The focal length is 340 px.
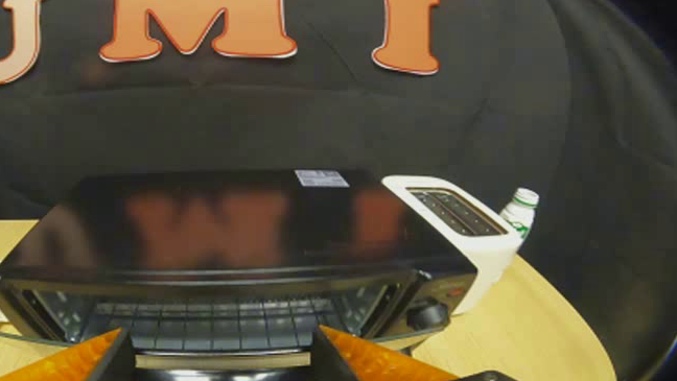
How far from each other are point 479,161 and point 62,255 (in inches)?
32.12

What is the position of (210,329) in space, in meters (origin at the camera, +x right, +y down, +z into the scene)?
(-0.135, 0.180, 0.335)

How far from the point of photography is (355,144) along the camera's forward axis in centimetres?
67.8

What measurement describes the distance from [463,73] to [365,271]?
62.6 cm

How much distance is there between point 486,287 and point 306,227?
0.29 metres

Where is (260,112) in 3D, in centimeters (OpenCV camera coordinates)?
(-13.4, -16.5, 60.0)

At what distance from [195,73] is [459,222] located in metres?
0.50

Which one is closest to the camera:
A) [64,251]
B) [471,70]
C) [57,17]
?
[64,251]

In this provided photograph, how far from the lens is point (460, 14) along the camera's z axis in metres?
0.62

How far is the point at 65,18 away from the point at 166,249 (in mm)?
588

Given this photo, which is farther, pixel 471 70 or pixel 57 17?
pixel 471 70

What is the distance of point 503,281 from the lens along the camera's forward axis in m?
0.56

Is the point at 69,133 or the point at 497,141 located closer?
the point at 69,133

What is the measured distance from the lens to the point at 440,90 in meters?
0.67

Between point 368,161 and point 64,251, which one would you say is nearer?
point 64,251

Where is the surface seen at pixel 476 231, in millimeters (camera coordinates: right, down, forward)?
(183, 53, 415)

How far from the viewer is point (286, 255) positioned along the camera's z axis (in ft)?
0.79

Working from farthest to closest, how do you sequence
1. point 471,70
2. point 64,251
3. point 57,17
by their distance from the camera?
point 471,70
point 57,17
point 64,251

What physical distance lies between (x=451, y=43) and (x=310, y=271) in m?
0.65

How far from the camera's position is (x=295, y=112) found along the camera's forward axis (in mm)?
616

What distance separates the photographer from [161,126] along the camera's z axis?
0.56 metres

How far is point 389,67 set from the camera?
61.9cm

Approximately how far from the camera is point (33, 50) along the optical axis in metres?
0.41
